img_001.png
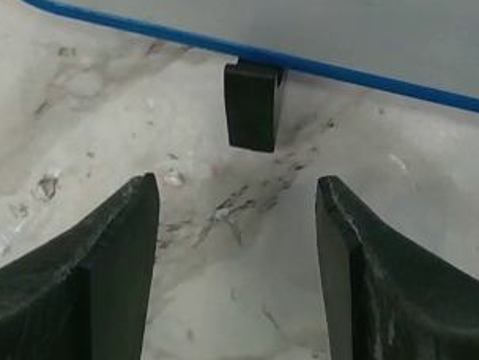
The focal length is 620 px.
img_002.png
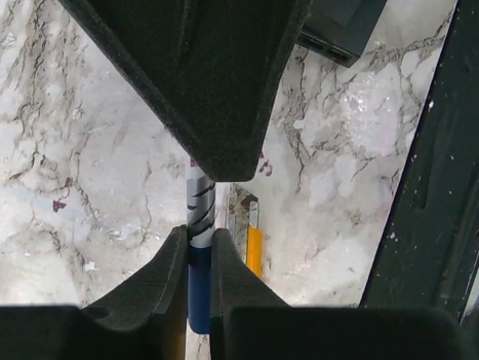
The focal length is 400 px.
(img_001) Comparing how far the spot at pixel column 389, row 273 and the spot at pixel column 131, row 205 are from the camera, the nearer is the spot at pixel column 389, row 273.
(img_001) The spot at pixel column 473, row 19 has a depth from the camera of 12.0 centimeters.
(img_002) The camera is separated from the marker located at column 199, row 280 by 13.1 centimeters.
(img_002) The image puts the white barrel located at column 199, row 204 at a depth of 13.5 centimeters.
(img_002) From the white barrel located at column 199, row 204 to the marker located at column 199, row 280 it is 2.5 centimeters.
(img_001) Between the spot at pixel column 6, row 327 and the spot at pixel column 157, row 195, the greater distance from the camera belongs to the spot at pixel column 157, row 195.
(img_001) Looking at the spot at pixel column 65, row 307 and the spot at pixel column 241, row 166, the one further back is the spot at pixel column 241, row 166.
